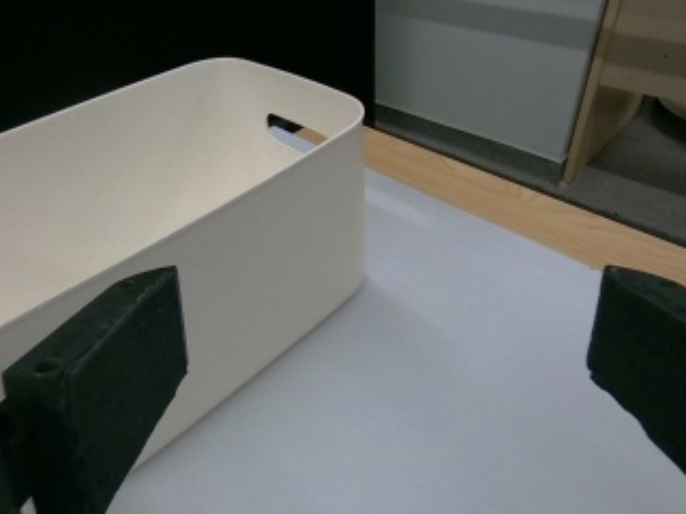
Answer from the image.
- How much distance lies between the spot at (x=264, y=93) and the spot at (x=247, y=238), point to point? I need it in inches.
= 6.5
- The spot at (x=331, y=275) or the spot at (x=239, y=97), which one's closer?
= spot at (x=331, y=275)
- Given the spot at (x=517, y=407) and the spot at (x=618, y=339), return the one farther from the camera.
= spot at (x=517, y=407)
